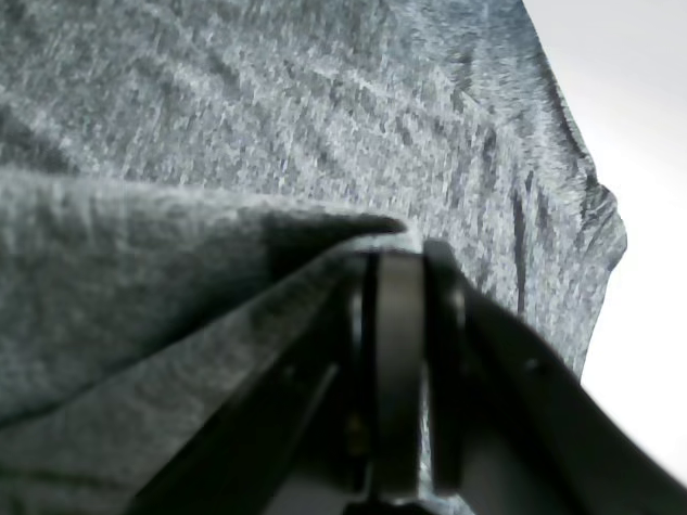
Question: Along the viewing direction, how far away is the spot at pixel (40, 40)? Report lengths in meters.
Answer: Somewhere near 0.259 m.

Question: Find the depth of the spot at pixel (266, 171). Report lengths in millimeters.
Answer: Approximately 255 mm.

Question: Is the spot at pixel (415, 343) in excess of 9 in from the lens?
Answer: no

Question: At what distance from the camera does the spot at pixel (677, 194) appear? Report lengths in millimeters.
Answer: I'd estimate 289 mm.

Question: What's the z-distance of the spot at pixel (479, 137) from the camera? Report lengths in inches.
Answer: That's 10.8 in.

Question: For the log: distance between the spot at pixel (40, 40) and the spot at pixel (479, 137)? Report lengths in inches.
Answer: ~7.3 in

